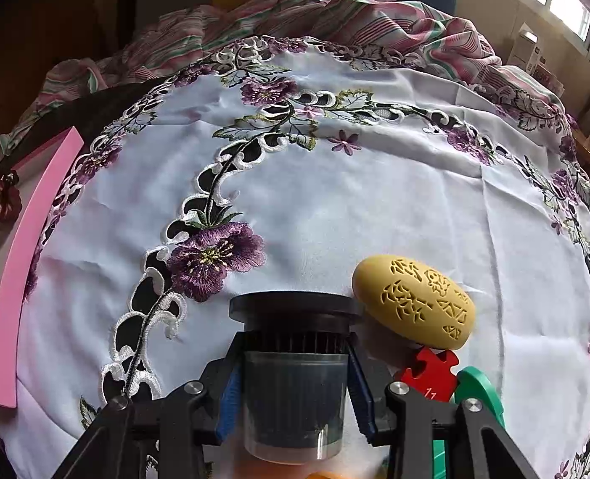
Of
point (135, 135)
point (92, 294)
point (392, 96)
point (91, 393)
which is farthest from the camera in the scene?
point (392, 96)

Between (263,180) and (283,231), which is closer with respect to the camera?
(283,231)

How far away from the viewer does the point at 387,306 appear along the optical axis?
0.378 feet

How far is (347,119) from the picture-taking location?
0.228 meters

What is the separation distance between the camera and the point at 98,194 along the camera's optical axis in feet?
0.589

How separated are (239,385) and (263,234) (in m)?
0.094

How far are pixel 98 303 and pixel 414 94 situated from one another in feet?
1.276

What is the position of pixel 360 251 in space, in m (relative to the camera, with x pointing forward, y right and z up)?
(0.156, 0.040, -0.007)

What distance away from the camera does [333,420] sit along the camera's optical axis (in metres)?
0.080

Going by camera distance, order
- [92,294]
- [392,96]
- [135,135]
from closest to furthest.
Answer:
[92,294] < [135,135] < [392,96]

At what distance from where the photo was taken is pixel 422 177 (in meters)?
0.194

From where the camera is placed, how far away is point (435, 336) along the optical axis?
108 millimetres

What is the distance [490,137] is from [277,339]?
1.113 feet

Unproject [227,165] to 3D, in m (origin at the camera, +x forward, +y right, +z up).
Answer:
(0.193, -0.052, 0.059)

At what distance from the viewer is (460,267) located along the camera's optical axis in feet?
0.496

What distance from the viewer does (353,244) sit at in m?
0.158

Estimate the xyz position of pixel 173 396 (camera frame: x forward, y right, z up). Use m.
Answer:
(0.065, -0.040, -0.049)

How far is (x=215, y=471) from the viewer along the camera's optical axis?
8.4 cm

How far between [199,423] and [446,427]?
0.258 ft

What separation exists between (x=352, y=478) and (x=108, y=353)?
153 mm

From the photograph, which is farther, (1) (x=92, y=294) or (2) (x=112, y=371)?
(1) (x=92, y=294)

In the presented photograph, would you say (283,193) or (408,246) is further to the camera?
(283,193)

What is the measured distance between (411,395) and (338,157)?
17.9 cm
